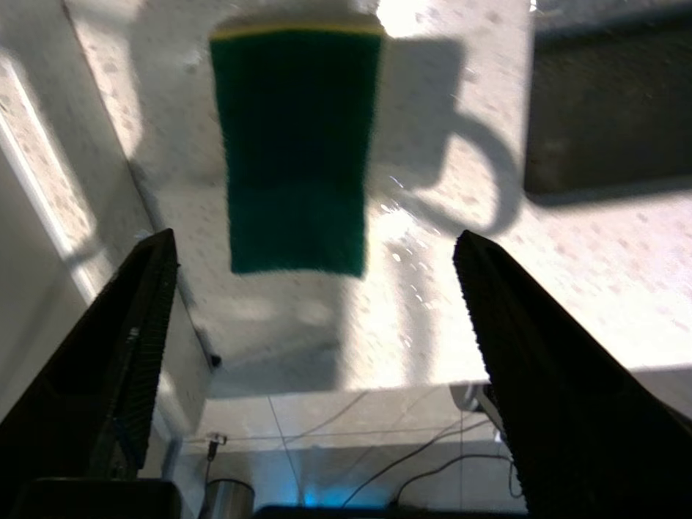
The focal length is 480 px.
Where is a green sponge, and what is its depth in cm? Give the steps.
Pixel: (296, 147)
Opposite edges: (223, 148), (367, 152)
Apparent span = √((367 − 223)² + (152 − 148)²) = 144 px
Real span ≈ 5.7 cm
Distance from the camera = focal length × real span / apparent span = 480 × 5.7 / 144 = 19.0 cm
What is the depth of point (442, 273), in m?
0.220
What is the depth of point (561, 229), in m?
0.200
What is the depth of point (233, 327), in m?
0.251
